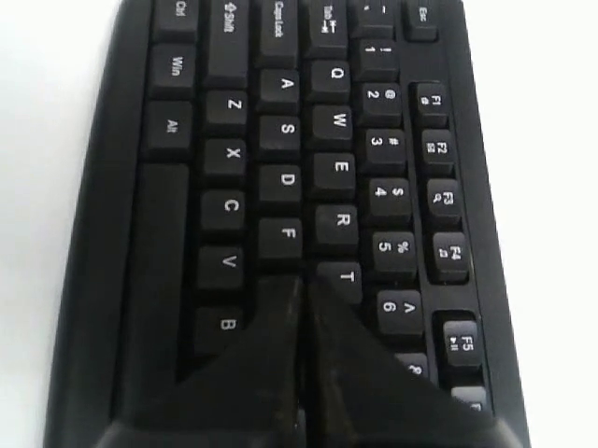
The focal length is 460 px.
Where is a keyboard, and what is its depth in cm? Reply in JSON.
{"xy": [210, 335], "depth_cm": 13.9}
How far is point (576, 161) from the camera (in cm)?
19.5
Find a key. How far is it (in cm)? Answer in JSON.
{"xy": [173, 61], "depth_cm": 16.8}
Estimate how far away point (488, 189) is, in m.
0.165
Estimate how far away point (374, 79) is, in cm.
17.3
